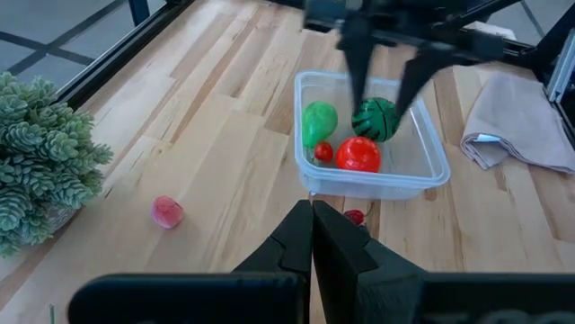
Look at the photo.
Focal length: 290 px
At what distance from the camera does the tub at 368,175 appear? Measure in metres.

around 0.304 metres

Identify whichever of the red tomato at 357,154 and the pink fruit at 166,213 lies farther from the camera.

the red tomato

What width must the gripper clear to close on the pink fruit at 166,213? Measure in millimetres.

around 33 millimetres

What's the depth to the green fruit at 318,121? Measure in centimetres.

around 36.7 centimetres

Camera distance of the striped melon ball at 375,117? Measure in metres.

around 0.367 metres

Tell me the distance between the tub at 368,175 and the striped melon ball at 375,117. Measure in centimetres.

around 9.8 centimetres

